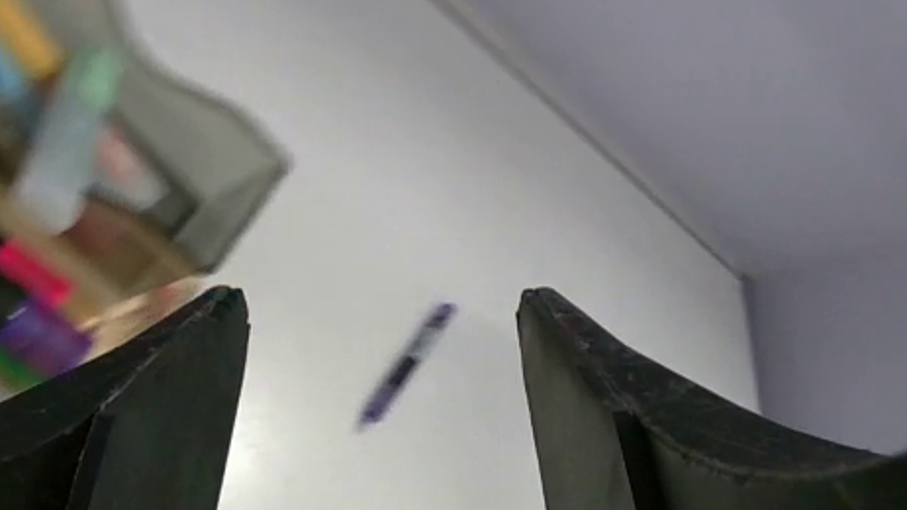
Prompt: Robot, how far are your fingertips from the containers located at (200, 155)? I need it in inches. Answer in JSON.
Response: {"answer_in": 9.8}

